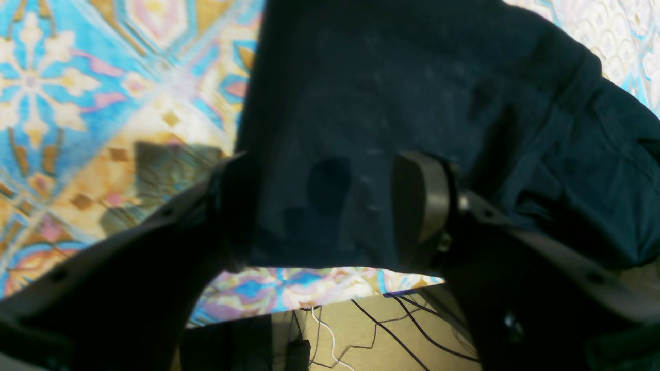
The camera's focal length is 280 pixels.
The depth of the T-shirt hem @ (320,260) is 7.5 inches.
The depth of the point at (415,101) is 7.2 inches.
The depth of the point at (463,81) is 7.5 inches.
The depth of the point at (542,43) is 7.9 inches.
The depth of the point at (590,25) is 9.7 inches.
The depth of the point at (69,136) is 5.8 inches.
